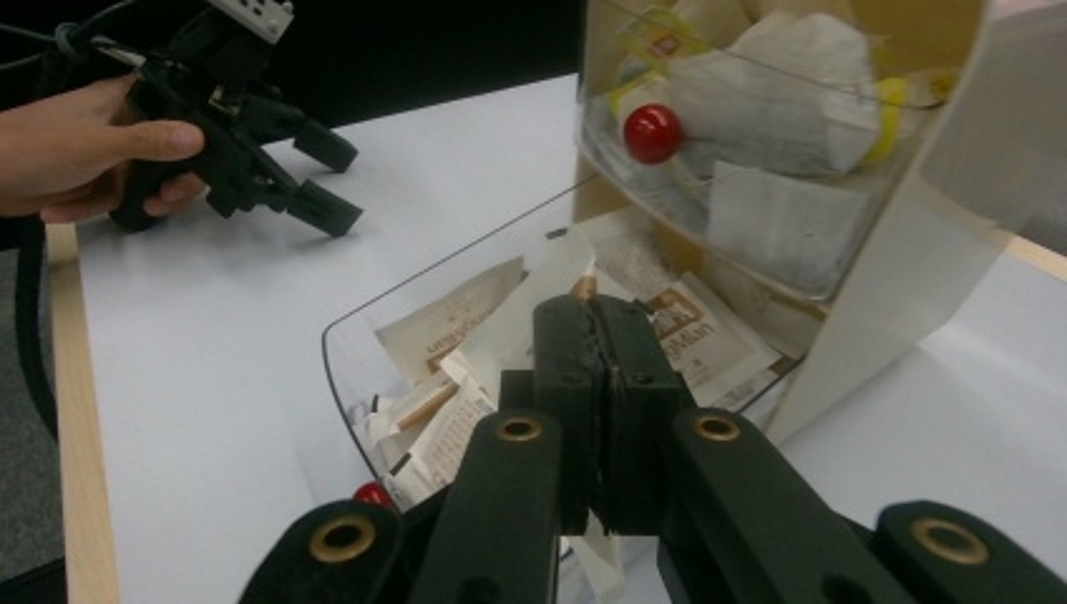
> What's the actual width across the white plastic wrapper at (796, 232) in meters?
0.04 m
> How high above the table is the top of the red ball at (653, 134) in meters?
0.14 m
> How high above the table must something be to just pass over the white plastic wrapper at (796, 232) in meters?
0.14 m
